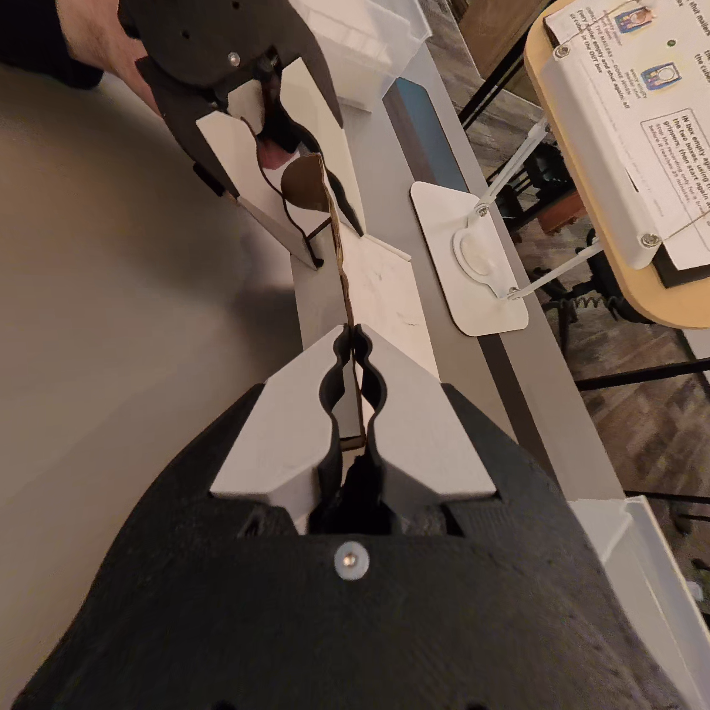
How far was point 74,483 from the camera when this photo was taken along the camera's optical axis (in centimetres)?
16.9

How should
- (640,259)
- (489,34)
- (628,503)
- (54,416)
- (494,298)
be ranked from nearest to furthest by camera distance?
(54,416)
(640,259)
(628,503)
(494,298)
(489,34)

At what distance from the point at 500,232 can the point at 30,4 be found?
531 mm

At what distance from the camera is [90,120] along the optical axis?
228mm

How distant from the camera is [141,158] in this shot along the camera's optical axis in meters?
0.238

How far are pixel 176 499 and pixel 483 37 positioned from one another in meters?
3.808

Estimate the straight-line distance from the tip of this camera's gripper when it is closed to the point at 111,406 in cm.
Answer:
16.3

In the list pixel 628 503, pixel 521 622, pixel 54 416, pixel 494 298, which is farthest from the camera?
pixel 494 298

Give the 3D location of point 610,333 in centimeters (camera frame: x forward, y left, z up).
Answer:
(242.8, -208.5, 17.3)

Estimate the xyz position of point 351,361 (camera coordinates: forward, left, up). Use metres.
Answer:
(0.166, 0.002, -0.004)

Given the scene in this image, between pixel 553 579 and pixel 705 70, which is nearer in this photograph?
pixel 553 579

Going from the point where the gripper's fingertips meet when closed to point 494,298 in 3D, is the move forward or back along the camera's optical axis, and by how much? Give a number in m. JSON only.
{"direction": "forward", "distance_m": 0.264}

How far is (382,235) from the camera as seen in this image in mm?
351

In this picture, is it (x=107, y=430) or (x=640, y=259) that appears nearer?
(x=107, y=430)

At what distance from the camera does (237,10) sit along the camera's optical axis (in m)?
0.154

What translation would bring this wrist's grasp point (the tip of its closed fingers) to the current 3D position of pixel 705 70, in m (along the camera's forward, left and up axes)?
(0.098, -0.295, 0.225)

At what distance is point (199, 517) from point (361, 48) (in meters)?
0.449

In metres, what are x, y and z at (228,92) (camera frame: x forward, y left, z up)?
(0.170, 0.072, 0.150)

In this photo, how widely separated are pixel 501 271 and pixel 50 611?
21.13 inches

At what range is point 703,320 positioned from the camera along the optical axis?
9.26 inches

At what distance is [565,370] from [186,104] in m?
0.538

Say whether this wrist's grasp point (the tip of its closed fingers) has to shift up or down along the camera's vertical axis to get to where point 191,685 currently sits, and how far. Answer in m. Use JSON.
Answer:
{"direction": "down", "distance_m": 0.057}

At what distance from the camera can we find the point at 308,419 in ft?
0.265

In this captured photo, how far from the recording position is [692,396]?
293.5 centimetres

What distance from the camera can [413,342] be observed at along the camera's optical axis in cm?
22.2

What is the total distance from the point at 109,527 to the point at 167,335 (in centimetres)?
12.1
